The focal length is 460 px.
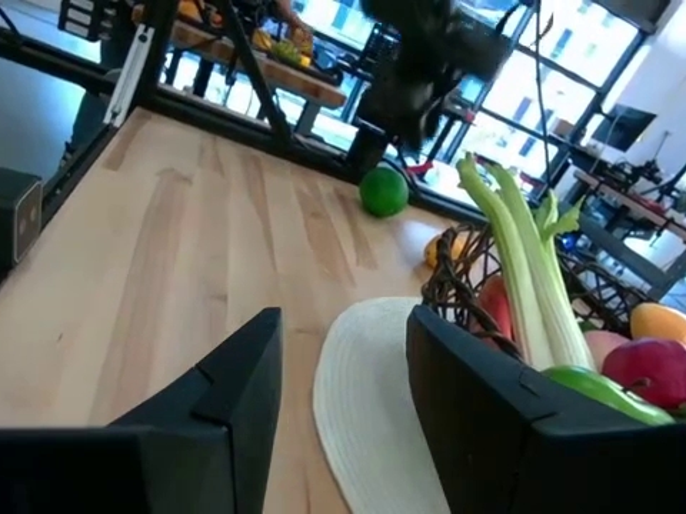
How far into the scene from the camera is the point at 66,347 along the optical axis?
0.260 meters

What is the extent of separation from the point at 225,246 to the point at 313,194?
0.787 ft

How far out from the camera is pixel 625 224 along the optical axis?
147.41 inches

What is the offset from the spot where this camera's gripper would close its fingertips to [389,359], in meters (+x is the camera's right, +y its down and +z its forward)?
(0.036, 0.067, 0.286)

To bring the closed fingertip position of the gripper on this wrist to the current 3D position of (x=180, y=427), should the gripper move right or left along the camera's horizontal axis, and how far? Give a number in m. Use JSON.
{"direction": "left", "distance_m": 0.023}

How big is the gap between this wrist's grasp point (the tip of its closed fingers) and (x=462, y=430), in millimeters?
37

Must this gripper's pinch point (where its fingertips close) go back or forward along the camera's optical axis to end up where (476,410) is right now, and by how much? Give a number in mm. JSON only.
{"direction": "back", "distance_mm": 36}

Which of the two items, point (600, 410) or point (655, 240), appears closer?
point (600, 410)

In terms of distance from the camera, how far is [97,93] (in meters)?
0.624

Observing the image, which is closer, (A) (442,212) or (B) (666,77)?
(A) (442,212)

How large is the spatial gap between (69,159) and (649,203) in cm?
399.0

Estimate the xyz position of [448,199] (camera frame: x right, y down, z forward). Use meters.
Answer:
(0.190, -0.106, 0.870)

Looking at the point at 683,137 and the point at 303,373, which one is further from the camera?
the point at 683,137

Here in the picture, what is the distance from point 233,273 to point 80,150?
8.91 inches

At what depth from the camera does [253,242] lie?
1.533ft

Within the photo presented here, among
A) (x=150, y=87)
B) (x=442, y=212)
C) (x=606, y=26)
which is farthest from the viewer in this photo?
(x=606, y=26)

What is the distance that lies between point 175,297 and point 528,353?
0.841 feet

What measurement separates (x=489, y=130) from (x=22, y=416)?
5.040m

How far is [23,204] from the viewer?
0.270 meters

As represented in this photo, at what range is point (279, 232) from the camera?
51.3 cm

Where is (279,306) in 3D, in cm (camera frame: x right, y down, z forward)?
(-5.5, 4.2, 39.4)

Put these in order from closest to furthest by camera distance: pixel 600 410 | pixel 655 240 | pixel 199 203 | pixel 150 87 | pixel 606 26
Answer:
pixel 600 410
pixel 199 203
pixel 150 87
pixel 655 240
pixel 606 26

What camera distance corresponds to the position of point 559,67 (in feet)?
15.435

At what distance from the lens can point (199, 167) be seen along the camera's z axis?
22.34 inches

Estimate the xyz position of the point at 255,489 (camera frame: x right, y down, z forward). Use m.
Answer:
(-0.015, 0.038, 0.076)

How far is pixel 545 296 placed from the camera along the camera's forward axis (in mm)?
359

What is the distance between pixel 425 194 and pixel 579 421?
79.4cm
